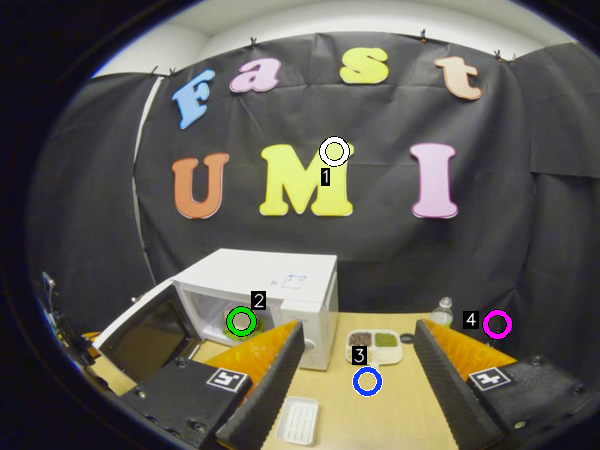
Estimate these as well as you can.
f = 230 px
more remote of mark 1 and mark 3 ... Mark 1.
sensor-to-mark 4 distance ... 0.603 m.
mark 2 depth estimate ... 0.591 m.
